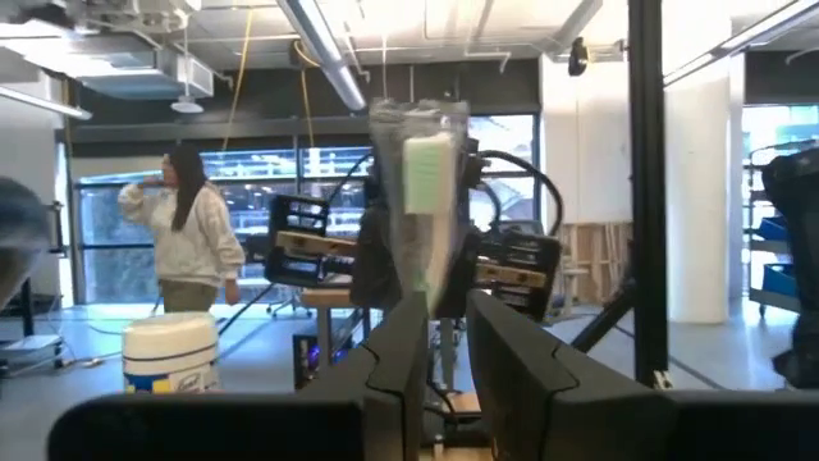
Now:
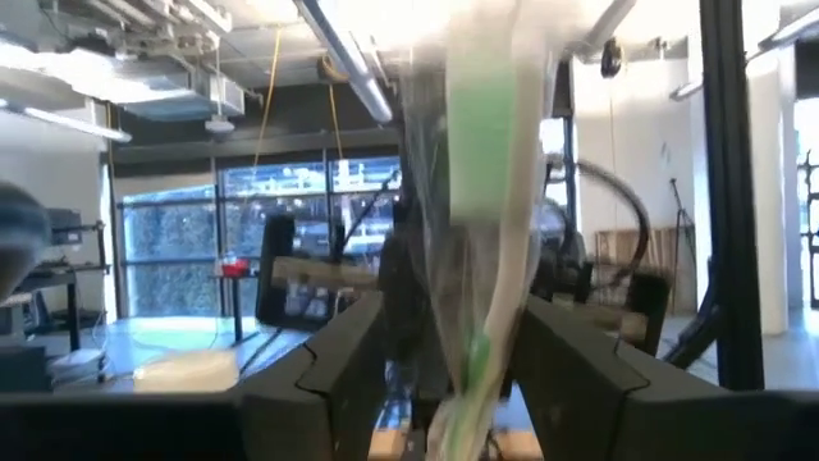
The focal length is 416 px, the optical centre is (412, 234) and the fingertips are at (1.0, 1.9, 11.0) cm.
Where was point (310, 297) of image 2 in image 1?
[303, 261]
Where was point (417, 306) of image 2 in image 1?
[386, 266]
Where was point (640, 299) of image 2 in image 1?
[543, 262]
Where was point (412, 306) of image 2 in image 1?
[382, 267]
